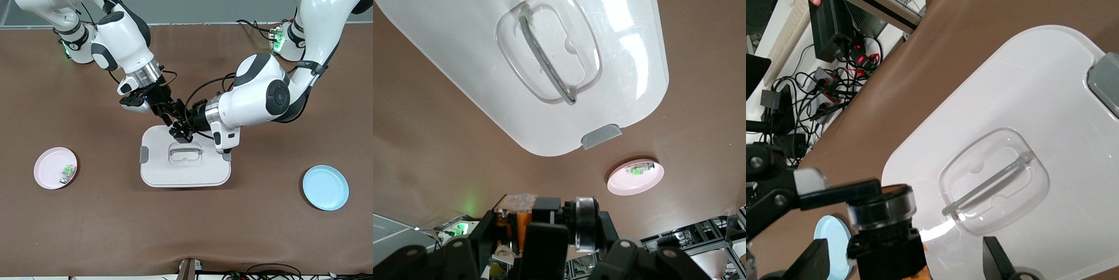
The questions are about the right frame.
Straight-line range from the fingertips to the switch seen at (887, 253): 22 mm.
